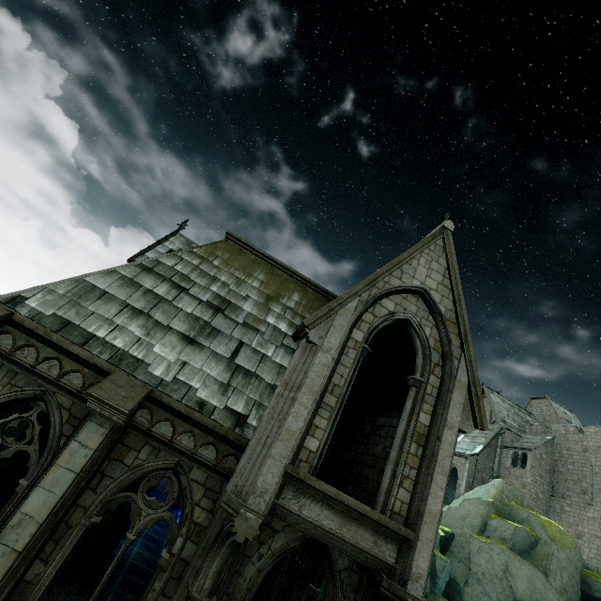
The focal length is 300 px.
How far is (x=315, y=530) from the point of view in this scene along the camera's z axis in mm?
6238

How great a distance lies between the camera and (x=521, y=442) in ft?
112

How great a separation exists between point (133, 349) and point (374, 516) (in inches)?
259

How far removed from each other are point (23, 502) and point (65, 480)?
0.70 metres

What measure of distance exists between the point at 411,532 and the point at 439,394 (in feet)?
10.4

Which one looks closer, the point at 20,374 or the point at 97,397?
the point at 97,397

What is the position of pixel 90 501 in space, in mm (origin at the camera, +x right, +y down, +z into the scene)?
(-4300, 4127, 6156)

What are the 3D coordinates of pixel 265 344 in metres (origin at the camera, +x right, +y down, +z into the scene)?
(-1.07, 1.33, 9.14)

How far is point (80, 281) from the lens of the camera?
25.7 ft

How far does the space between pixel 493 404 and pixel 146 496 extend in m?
43.7

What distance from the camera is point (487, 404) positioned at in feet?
132

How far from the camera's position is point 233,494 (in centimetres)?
601

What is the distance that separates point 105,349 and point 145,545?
13808 millimetres

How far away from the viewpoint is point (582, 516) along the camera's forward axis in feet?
89.1

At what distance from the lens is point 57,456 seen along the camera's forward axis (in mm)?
5898

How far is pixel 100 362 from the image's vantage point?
6.62 meters

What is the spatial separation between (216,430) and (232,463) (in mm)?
825

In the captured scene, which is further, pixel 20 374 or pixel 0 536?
pixel 20 374

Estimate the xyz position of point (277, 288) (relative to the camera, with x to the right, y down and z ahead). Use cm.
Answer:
(-85, -43, 1105)

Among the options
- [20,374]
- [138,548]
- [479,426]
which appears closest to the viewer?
[20,374]

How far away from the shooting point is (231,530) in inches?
216

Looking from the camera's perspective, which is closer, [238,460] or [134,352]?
[238,460]

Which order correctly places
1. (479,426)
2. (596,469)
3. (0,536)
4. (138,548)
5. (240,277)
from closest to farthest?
(0,536) < (479,426) < (240,277) < (138,548) < (596,469)
